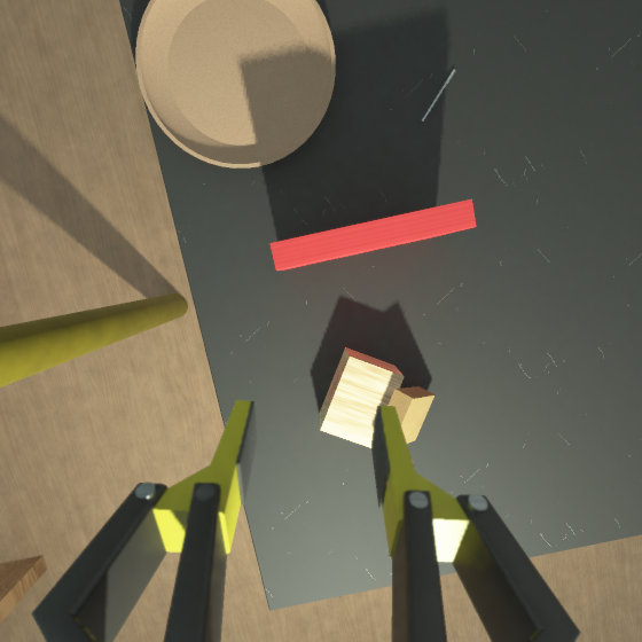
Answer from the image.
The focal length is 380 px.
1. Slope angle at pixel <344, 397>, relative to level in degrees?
0
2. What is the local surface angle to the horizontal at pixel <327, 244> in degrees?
0
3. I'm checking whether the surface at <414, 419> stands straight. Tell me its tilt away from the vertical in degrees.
38
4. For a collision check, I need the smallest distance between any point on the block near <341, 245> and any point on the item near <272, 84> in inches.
3.6
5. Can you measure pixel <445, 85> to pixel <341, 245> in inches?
9.8
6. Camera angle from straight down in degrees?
8
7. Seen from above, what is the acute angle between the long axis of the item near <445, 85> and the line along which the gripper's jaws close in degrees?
60
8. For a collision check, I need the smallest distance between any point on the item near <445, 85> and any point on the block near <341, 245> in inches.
4.1
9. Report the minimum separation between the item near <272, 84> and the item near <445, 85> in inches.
4.1
